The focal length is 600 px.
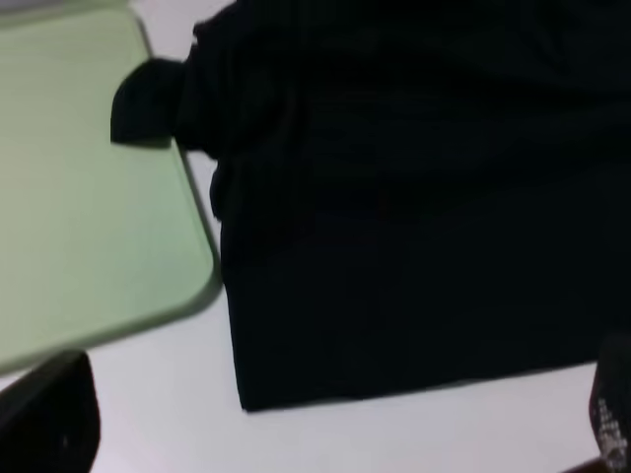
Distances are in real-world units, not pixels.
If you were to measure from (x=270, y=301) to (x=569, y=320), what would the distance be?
205mm

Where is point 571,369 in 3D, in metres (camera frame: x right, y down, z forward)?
(0.169, 0.089, 0.399)

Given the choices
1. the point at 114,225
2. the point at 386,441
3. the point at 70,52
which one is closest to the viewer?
the point at 386,441

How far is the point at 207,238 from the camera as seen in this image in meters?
0.442

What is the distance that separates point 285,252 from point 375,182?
3.68 inches

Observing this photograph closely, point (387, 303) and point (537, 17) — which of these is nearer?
point (387, 303)

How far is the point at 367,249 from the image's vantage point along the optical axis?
0.442 meters

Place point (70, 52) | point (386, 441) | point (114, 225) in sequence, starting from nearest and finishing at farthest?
point (386, 441), point (114, 225), point (70, 52)

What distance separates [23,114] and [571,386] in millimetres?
473

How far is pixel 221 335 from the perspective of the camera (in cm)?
40.9

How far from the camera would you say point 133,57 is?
0.553 m

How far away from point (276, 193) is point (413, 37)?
216mm

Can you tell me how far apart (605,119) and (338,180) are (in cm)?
23.0

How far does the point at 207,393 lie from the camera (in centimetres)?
38.7

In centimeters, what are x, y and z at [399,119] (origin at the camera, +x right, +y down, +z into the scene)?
(7.2, -9.7, 51.1)

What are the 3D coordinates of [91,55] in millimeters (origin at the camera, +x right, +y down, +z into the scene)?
(-205, -163, 553)

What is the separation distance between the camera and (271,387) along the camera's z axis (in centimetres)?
38.5

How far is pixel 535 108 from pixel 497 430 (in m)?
0.274

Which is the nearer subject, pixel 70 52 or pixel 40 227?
pixel 40 227

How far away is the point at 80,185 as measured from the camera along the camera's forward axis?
1.547ft

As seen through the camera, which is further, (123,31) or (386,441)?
(123,31)

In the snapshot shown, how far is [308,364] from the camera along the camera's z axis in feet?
1.295

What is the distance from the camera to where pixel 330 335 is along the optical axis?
40.6cm
